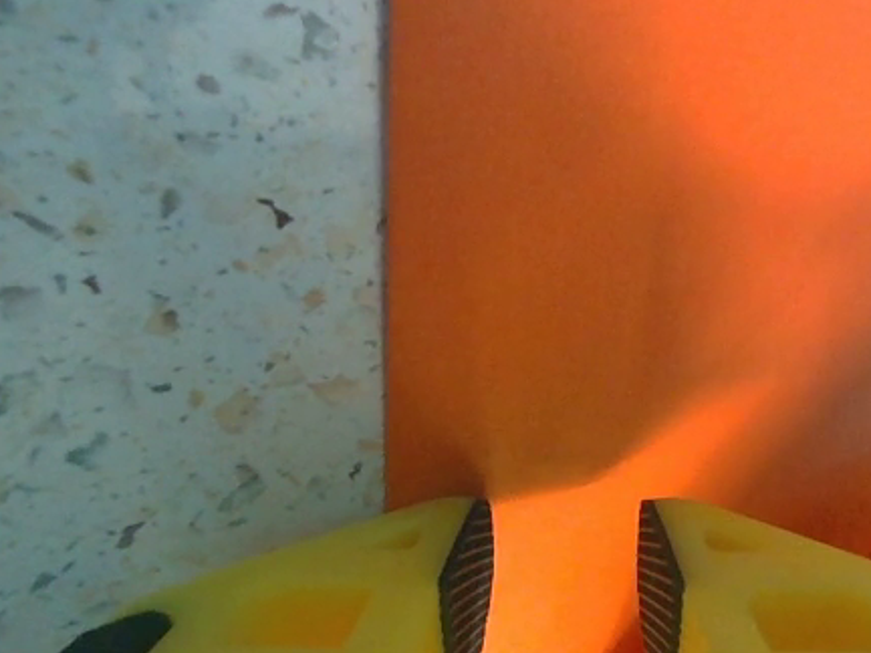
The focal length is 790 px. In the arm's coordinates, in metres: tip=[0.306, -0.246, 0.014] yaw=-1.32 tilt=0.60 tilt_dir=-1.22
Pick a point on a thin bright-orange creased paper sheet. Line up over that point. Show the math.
Thin bright-orange creased paper sheet: pixel (678, 144)
Going straight down, the gripper lands at: (536, 506)
Offset right in the image ≈ 0.018 m
Offset up in the image ≈ 0.044 m
Image right, in the arm's axes = (cos(yaw), sin(yaw)) = (cos(-1.32), sin(-1.32)) = (0.248, -0.969)
Image up, in the arm's axes = (-sin(yaw), cos(yaw)) = (0.969, 0.248)
Move = offset right × image right + offset up × image up = 0.018 × (0.248, -0.969) + 0.044 × (0.969, 0.248) = (0.047, -0.007) m
New position = tip + move = (0.306, -0.246) + (0.047, -0.007) = (0.353, -0.253) m
Distance to move = √(0.047² + (-0.007)²) = 0.048 m
Lined up to begin with (within 0.02 m)? 0.048 ≥ 0.02, so no
